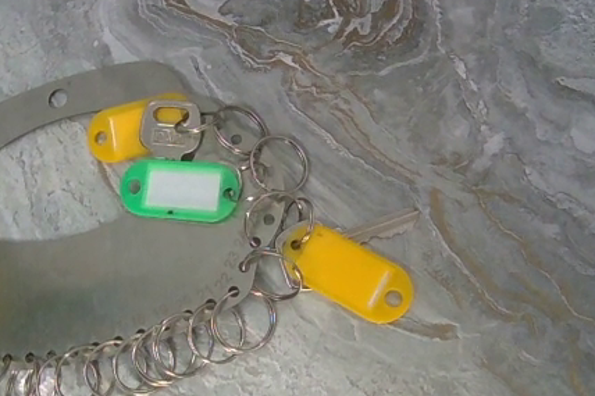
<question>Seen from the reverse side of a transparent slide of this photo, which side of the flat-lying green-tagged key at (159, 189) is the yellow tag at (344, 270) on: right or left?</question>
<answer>left</answer>
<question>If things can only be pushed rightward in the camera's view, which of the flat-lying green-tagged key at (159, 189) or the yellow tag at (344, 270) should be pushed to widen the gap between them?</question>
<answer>the yellow tag</answer>
